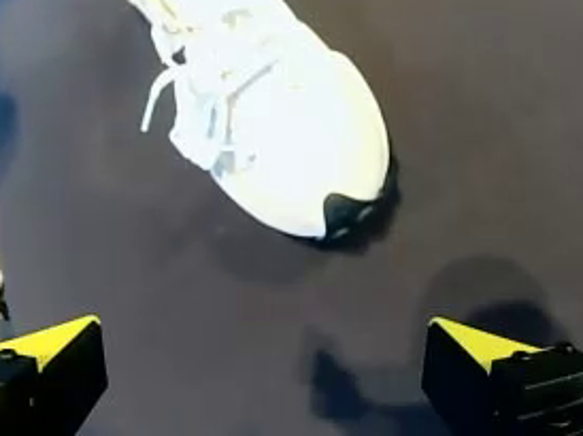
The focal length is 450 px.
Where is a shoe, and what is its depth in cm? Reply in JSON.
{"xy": [275, 113], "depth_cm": 22.0}
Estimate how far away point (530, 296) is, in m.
0.200
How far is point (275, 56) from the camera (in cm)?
22.2
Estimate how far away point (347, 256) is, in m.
0.251
